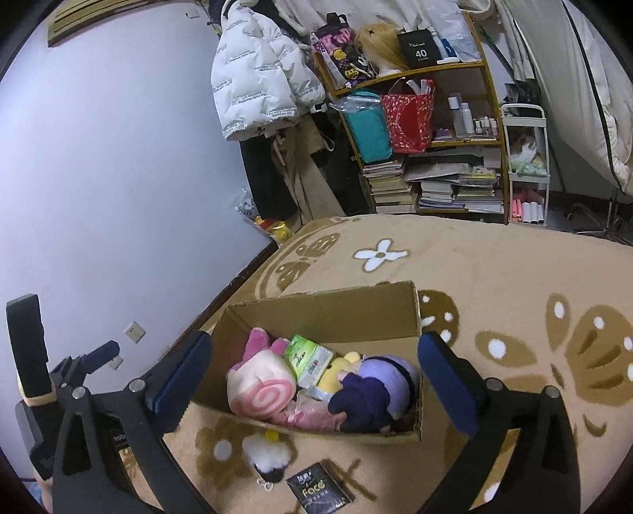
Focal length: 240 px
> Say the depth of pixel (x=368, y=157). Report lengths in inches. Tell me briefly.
I'd say 39.3 inches.
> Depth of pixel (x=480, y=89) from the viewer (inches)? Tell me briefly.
The camera is 27.3 inches from pixel (x=480, y=89).
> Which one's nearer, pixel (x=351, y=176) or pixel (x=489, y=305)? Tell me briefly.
Pixel (x=489, y=305), I think.
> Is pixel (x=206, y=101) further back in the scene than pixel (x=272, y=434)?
yes
